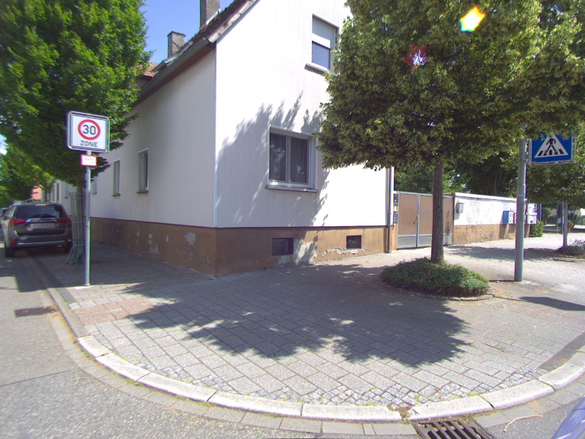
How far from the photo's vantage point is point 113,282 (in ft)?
23.7

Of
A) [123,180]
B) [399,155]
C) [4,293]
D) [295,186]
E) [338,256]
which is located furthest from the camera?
[123,180]

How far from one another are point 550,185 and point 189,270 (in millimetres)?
12118

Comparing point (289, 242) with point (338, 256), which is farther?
point (338, 256)

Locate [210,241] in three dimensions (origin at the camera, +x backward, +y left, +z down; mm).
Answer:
(-7685, 1720, 455)

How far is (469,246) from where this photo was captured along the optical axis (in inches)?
514

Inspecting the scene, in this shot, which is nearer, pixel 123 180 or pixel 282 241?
pixel 282 241

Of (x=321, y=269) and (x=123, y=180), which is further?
(x=123, y=180)

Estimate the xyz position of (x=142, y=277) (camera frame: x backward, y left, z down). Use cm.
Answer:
(-754, 307, 115)

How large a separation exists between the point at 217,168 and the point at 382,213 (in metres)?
5.51

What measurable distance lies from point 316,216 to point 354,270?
1764 millimetres

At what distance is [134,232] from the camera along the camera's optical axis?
12.0 metres

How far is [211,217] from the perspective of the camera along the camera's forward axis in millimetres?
7563

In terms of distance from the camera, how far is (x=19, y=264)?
9923 mm

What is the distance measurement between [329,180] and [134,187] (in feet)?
21.2

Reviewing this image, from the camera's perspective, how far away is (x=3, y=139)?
8.84 metres

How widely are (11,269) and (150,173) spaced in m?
3.99

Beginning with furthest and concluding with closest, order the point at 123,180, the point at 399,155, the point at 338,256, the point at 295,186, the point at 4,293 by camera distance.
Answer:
the point at 123,180
the point at 338,256
the point at 295,186
the point at 4,293
the point at 399,155

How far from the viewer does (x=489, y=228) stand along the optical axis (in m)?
16.0

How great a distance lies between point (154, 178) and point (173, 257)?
2467mm

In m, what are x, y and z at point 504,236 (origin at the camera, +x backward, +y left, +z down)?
(-16.99, -10.08, 0.76)

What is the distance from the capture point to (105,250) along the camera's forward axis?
502 inches

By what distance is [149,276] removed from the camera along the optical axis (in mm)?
7663
